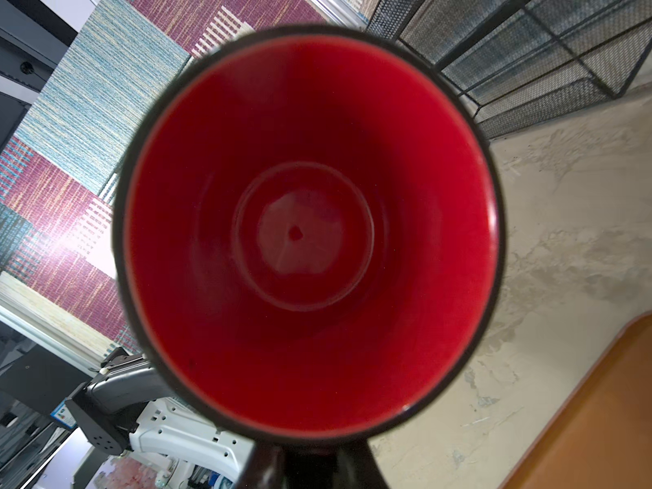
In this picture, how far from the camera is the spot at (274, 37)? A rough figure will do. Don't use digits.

six centimetres

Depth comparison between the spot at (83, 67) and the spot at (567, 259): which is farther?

the spot at (83, 67)

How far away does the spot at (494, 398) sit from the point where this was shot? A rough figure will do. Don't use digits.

thirty-four centimetres

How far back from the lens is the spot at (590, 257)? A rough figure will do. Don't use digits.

thirty-four centimetres

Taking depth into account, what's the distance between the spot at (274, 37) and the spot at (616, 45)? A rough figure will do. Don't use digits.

fifty-six centimetres

